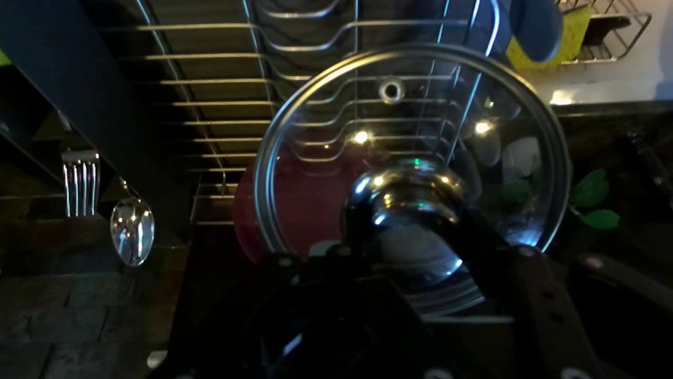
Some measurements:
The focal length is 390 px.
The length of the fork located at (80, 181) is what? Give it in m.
About 0.05 metres
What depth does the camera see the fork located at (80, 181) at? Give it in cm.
About 31 centimetres
